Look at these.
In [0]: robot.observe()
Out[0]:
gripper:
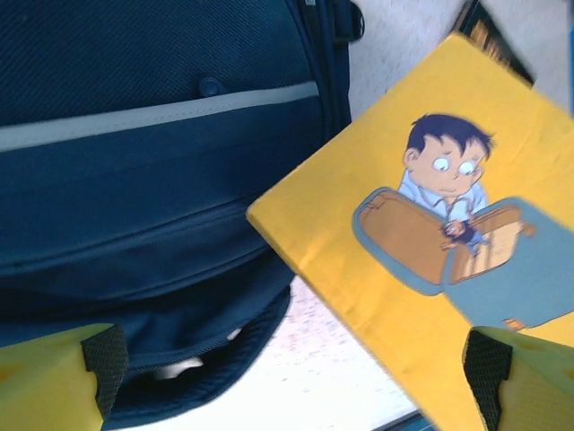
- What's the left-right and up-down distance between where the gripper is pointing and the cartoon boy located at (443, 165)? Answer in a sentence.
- The move is 7.2 cm to the right and 1.8 cm up.
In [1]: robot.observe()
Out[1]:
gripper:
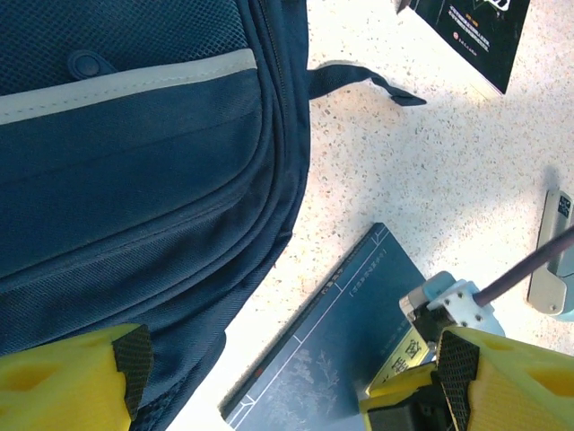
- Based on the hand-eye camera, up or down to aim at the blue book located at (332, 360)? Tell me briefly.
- Direction: down.
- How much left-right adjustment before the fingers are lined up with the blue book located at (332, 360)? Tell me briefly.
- Around 3.1 cm to the right.
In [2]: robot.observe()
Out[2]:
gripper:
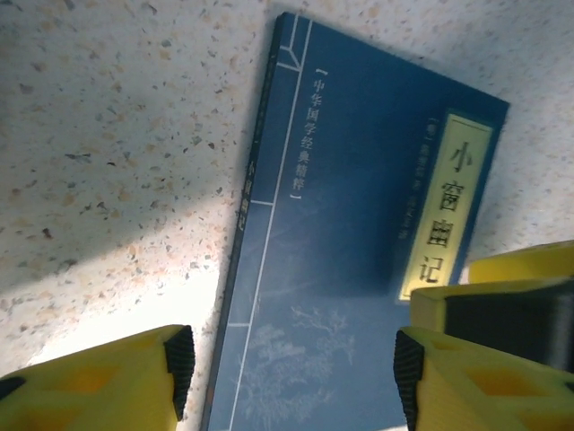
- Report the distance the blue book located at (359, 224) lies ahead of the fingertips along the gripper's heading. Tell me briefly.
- 6.6 cm more.
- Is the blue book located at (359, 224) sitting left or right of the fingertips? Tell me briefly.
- For the blue book located at (359, 224), it's right.
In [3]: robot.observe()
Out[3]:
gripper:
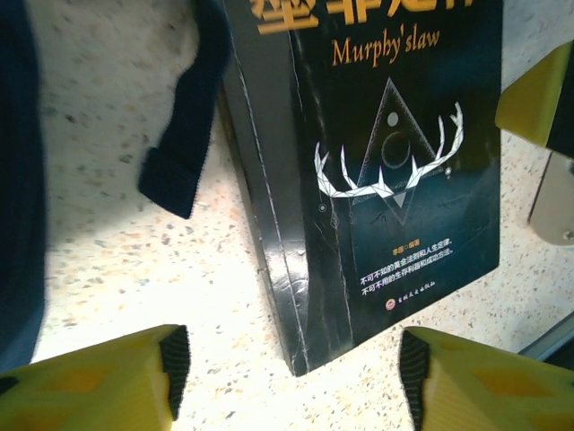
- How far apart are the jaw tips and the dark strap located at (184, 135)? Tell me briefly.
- About 8.3 cm straight-line.
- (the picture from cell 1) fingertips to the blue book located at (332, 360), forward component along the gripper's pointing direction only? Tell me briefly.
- About 12.0 cm.
